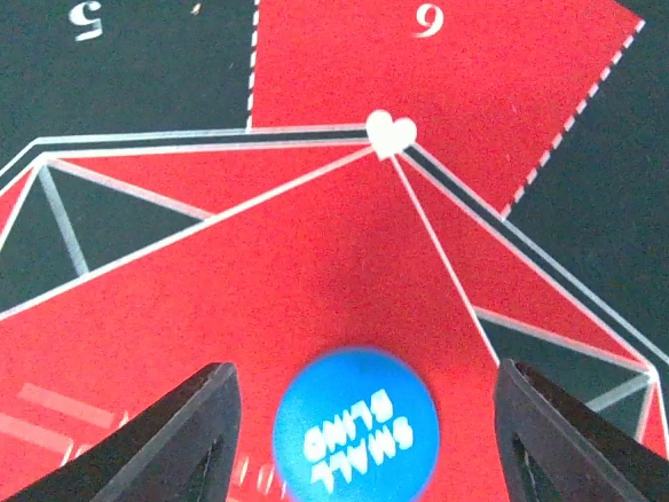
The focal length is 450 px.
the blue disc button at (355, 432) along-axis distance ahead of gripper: 0.02 metres
